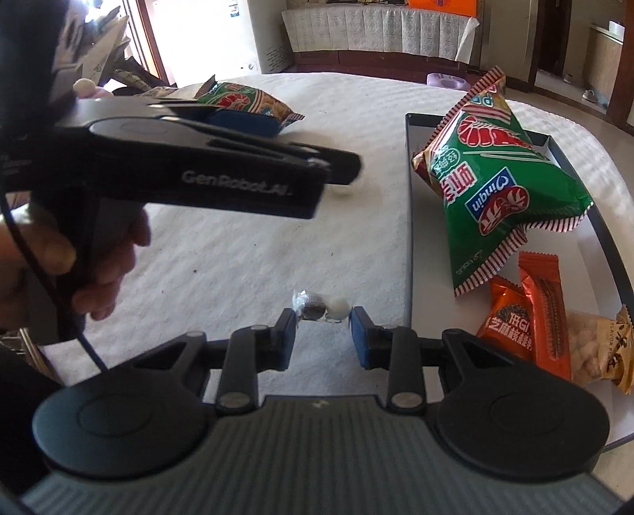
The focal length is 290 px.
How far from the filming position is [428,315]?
0.579 ft

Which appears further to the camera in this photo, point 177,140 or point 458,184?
point 458,184

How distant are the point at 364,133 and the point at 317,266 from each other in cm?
19.6

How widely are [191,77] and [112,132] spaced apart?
2.41 metres

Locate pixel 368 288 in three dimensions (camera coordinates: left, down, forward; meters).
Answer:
(-0.032, 0.030, 0.197)

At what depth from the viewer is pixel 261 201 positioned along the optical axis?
0.10m

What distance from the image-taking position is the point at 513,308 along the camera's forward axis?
0.14 metres

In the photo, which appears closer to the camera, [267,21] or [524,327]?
[524,327]

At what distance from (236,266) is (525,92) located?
2373 mm

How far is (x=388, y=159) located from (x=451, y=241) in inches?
5.76

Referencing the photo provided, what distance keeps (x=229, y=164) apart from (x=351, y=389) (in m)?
0.13

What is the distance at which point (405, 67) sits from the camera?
5.133 feet

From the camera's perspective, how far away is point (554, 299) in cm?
12.8

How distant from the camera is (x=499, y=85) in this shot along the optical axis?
0.16 meters

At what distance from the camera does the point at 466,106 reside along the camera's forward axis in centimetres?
16.1

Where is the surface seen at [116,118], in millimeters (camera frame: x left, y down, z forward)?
(81, -49, 88)

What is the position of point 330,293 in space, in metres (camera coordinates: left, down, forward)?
(-0.006, 0.033, 0.199)

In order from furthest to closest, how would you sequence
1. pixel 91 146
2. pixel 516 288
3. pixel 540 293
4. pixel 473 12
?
pixel 473 12, pixel 516 288, pixel 540 293, pixel 91 146

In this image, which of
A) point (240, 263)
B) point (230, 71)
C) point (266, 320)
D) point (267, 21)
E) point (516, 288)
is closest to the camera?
point (516, 288)

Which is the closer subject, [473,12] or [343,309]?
[343,309]

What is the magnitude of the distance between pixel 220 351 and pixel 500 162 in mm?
164

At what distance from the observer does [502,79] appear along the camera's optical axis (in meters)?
0.16

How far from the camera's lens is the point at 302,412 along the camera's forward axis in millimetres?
55
